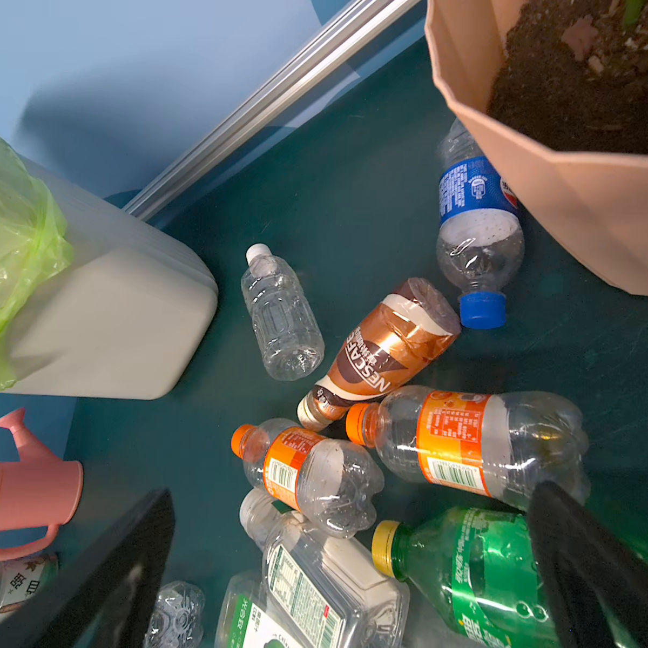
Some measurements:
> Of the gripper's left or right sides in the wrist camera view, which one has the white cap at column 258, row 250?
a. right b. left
b.
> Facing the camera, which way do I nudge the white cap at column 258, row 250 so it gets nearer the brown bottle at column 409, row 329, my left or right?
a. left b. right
a.
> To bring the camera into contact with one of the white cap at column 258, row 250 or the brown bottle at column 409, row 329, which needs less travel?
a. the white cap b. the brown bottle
b.
